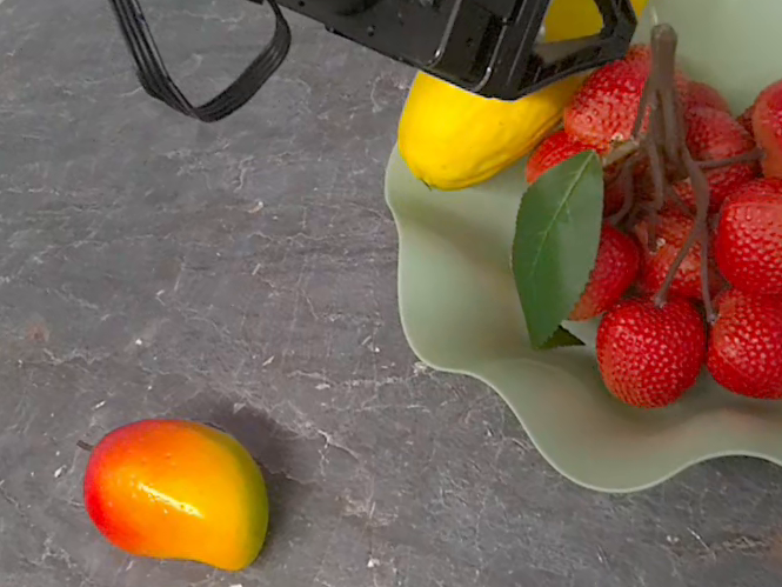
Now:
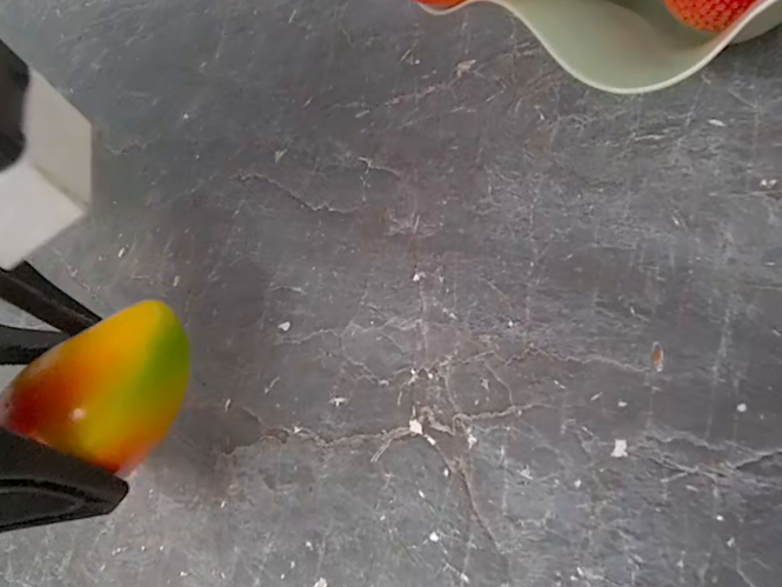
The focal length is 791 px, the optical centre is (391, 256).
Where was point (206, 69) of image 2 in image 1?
[163, 299]
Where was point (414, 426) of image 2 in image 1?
out of view
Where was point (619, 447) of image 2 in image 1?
out of view
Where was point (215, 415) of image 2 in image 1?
out of view
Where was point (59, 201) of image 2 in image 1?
moved
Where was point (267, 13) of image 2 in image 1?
[230, 259]
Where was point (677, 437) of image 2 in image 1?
out of view
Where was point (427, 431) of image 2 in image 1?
out of view
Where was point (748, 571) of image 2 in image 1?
out of view
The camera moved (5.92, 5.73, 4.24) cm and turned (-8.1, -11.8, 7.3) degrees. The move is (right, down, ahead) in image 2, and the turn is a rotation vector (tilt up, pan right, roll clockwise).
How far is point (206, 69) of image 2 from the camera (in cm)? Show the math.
In image 1: (163, 299)
Lens distortion: small, but non-square pixels can throw off triangulation
Depth by eye ≈ 39.8 cm
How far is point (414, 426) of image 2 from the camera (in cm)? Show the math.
In image 1: out of view, so can't triangulate
Depth by eye ≈ 25.2 cm
